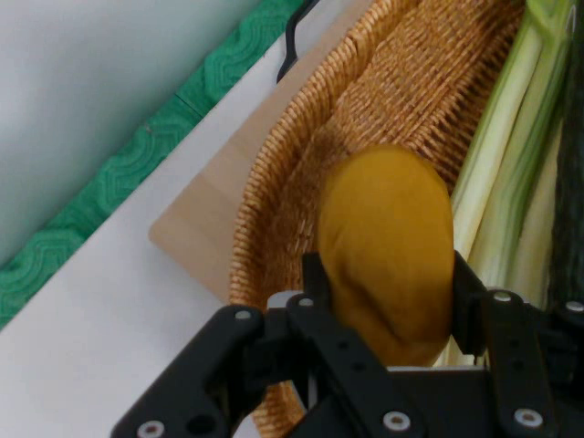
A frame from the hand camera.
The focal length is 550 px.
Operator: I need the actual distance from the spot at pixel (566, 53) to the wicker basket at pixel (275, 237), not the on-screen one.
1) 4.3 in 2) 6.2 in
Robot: 2) 6.2 in
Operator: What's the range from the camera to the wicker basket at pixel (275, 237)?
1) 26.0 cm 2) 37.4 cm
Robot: 1) 26.0 cm
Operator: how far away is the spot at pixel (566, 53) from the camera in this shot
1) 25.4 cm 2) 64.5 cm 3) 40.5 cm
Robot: 1) 25.4 cm
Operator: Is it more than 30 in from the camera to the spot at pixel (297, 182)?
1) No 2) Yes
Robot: 1) No
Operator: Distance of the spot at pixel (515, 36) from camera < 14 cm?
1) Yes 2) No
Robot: 2) No
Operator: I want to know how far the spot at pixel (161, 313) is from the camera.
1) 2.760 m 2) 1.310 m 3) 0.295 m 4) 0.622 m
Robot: 3) 0.295 m
